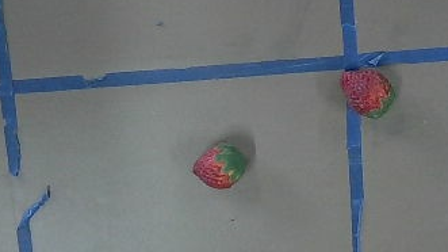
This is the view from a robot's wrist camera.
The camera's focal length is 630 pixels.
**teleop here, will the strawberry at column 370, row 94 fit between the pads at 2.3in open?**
yep

